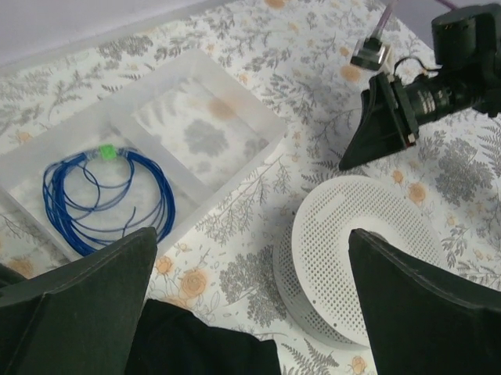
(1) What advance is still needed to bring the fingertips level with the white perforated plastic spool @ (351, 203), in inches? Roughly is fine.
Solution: 6 in.
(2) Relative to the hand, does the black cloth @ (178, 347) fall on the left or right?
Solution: Left.
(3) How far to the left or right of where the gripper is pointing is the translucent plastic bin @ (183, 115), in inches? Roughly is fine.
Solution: Left: 4 in.
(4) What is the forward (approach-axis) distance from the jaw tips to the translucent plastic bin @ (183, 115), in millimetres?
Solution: 301 mm.
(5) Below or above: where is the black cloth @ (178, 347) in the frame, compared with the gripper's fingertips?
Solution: Below.
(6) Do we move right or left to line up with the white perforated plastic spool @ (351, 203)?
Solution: Right.
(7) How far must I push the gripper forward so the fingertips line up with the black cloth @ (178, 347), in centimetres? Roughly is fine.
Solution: 1 cm.
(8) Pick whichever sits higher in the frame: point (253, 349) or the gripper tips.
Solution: The gripper tips.
